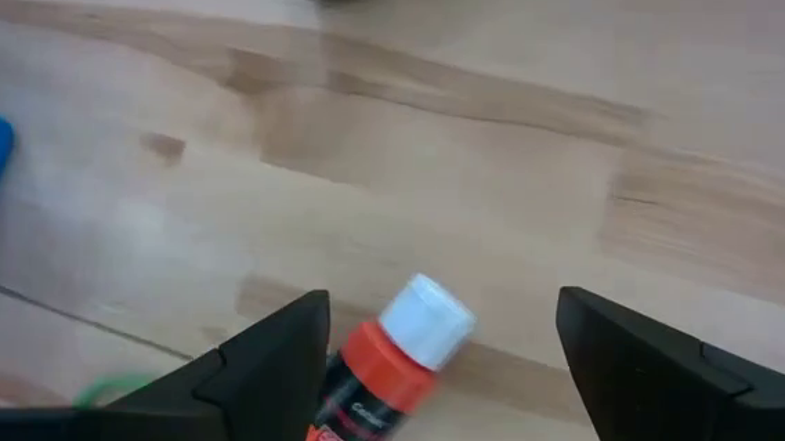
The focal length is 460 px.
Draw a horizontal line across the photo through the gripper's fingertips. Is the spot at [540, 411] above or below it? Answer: below
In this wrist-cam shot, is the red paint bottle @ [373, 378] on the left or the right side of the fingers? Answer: left
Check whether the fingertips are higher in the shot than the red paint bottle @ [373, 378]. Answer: yes
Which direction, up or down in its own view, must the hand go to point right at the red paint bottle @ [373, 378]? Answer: down
